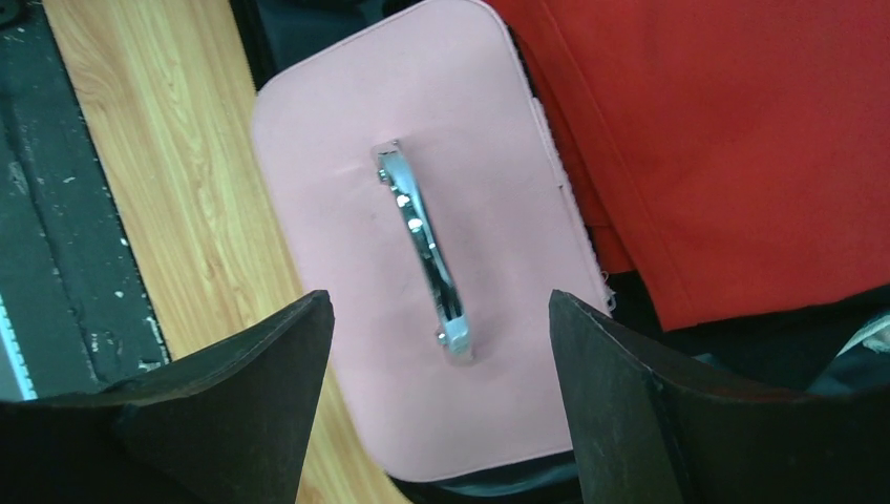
Prompt: How far in the gripper's pointing direction does the pink case seen at (421, 209) lie beyond the fingertips? A rough figure will do.
Response: 3 cm

Prompt: Measure how far the metal handle seen at (421, 248) is from the gripper's fingertips. A rough figure will do.
Response: 2 cm

